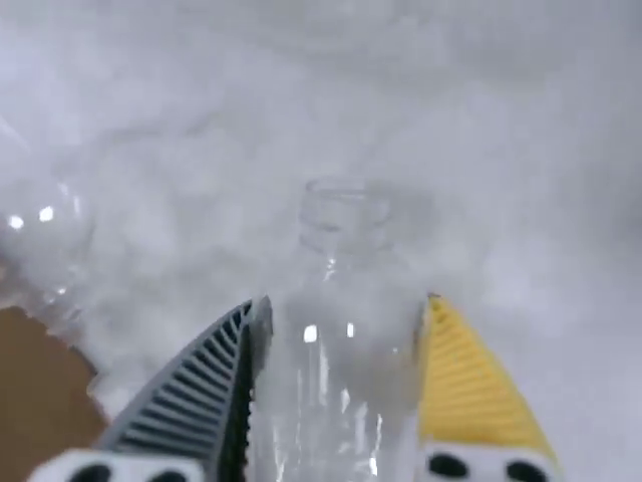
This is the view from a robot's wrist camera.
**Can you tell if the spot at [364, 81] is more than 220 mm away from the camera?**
No.

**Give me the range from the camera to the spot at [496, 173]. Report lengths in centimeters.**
It's roughly 11.8 cm from the lens.

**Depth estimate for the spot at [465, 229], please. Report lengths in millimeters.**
Its depth is about 124 mm.

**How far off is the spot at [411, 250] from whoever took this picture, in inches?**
I'd estimate 5.0 in.

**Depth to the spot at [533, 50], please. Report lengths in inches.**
It's 4.2 in away.

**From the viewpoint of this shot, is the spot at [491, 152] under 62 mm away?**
No.

